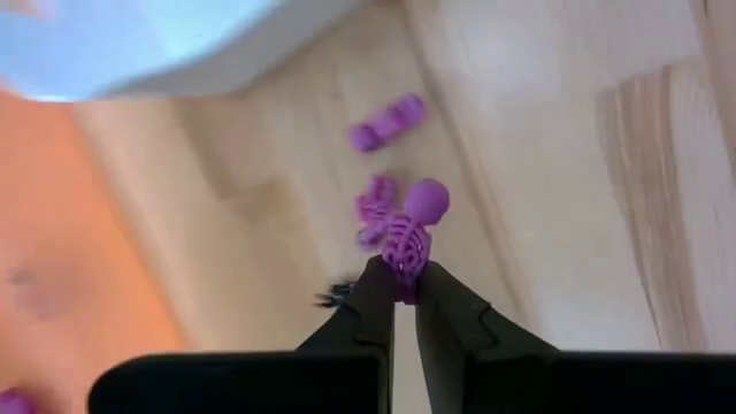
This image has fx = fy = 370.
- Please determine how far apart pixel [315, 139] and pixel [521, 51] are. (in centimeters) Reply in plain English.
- A string stretched from pixel [315, 139] to pixel [521, 51] would measure 9.5 centimeters.
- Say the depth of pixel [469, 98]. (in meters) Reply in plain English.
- The camera is separated from pixel [469, 98] by 0.158 meters.
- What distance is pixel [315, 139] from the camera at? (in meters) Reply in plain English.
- The distance between the lens and pixel [315, 139] is 0.171 meters.
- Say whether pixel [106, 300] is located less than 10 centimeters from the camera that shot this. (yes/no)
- No
